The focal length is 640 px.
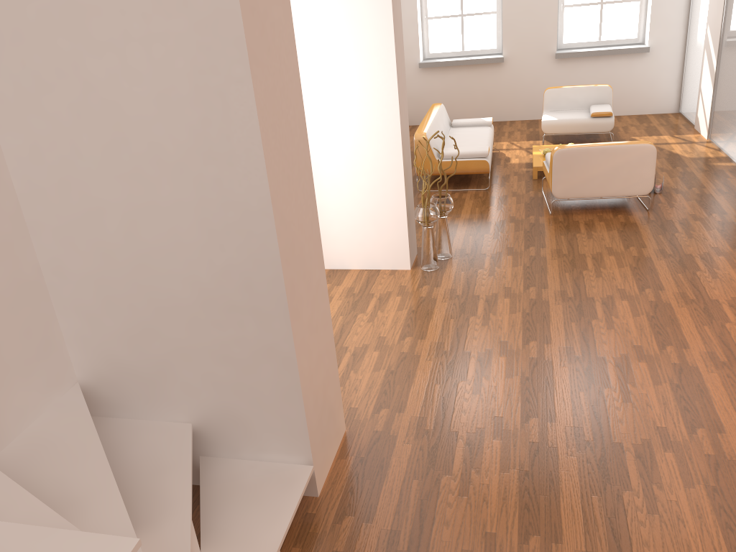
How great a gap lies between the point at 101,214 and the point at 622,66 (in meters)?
9.10

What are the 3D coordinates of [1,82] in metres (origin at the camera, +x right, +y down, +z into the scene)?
(-1.40, -0.74, 2.43)

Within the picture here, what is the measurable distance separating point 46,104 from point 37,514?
4.85 feet

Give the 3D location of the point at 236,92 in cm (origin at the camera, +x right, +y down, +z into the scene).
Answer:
(-46, -65, 224)

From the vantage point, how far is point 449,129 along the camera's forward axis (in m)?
8.41

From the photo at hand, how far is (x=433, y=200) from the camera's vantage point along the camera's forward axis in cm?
520

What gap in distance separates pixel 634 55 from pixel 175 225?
903cm

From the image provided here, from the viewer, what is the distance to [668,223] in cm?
566

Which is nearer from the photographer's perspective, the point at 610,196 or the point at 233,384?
the point at 233,384

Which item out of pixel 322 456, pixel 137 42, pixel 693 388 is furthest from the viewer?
pixel 693 388

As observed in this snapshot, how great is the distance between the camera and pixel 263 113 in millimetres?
2306

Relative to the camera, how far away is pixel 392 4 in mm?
4443

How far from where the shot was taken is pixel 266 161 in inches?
91.9

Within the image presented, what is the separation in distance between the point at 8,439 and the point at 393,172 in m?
3.23

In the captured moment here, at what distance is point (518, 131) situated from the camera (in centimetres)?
961

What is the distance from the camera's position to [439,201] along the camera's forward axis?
5.17 meters

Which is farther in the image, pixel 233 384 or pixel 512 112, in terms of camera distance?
pixel 512 112

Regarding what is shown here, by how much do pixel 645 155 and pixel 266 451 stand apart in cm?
452

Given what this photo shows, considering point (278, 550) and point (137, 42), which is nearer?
point (137, 42)

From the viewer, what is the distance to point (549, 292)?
4.65m

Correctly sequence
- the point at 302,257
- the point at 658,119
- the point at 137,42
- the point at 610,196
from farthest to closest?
the point at 658,119
the point at 610,196
the point at 302,257
the point at 137,42

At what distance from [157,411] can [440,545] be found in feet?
4.64

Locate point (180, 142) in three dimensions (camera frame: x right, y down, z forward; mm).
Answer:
(-696, -495, 2369)
